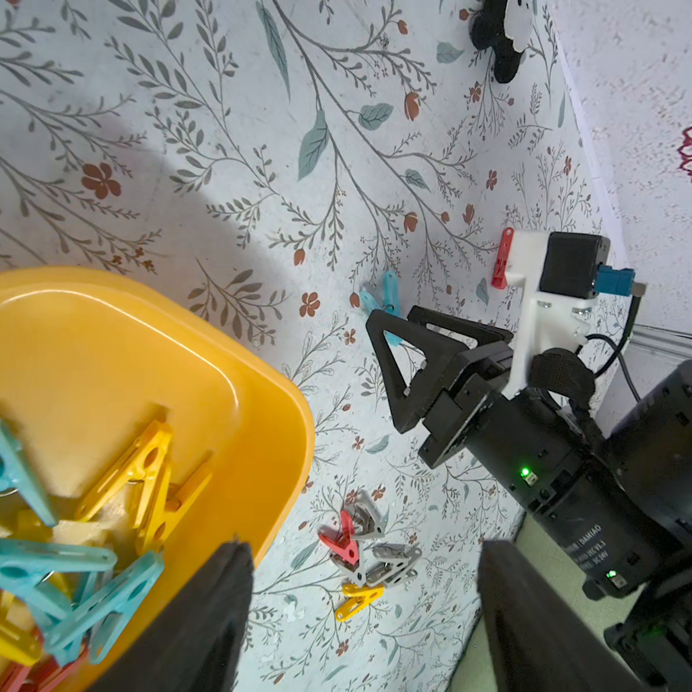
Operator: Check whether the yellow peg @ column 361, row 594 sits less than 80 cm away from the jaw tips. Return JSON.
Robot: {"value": true}
